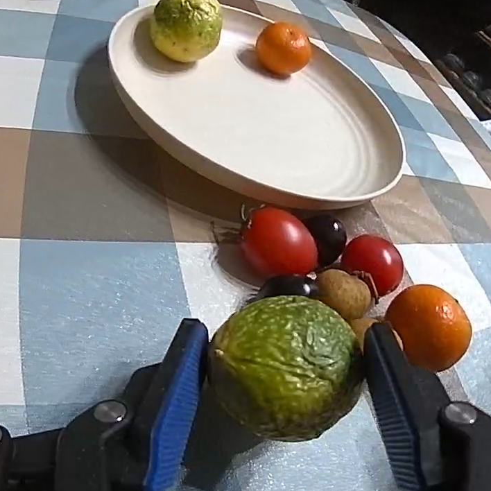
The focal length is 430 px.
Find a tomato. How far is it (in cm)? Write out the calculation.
Position in the image: (275, 240)
Endpoints: (240, 243), (314, 240)
Size in the image = sqrt((314 - 240)^2 + (243 - 240)^2) = 74 px
True size ≈ 3.6 cm
Distance = focal length * true size / size in the image = 430 * 3.6 / 74 = 20.9 cm
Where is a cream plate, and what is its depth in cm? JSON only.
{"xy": [310, 136], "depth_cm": 31.4}
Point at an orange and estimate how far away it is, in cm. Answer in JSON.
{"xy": [433, 328], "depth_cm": 20.0}
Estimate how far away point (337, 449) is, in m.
0.172
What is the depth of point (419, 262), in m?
0.289
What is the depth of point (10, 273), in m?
0.153
